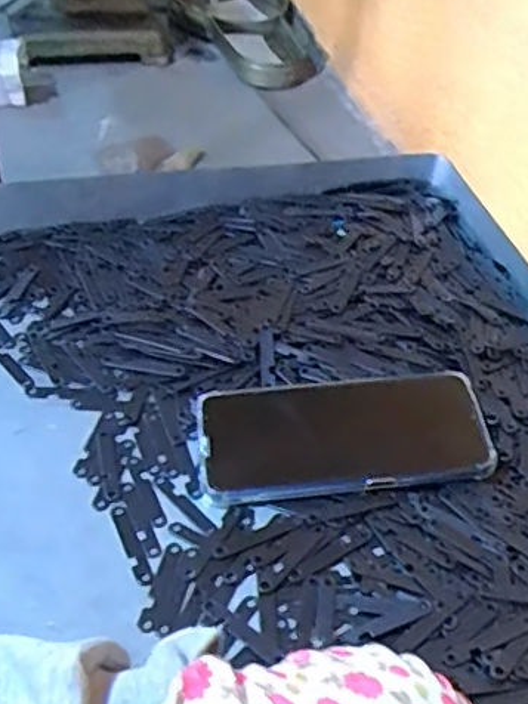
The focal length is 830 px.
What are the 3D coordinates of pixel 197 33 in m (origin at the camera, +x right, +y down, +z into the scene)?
(-0.193, -0.952, 2.635)

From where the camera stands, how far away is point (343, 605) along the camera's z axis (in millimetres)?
401

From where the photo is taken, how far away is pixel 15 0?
2616 millimetres

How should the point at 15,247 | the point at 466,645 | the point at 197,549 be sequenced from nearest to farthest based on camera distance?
the point at 466,645 → the point at 197,549 → the point at 15,247

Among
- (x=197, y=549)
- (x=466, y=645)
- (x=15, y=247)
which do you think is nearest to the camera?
(x=466, y=645)

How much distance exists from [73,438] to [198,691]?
228 millimetres

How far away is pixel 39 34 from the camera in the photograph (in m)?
2.393

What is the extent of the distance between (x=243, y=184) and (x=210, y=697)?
17.86 inches

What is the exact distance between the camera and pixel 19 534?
432 mm

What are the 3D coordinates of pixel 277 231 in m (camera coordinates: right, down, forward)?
(0.011, -0.088, 0.625)

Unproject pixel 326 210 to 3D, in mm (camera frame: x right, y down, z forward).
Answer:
(49, -107, 648)

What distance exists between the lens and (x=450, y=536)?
43.1cm

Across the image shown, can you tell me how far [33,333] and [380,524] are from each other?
10.03 inches

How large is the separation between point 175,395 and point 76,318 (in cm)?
9.2

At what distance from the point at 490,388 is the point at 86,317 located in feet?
0.862

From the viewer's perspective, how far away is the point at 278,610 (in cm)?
39.9

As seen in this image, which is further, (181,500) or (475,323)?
(475,323)

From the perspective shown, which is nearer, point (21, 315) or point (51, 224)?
point (21, 315)

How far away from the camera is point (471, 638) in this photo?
1.255 feet

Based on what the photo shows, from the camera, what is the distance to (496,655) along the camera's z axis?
14.80 inches

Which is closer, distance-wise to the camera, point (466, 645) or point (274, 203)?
point (466, 645)

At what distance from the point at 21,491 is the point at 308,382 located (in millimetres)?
177

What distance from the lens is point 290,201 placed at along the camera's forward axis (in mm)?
659
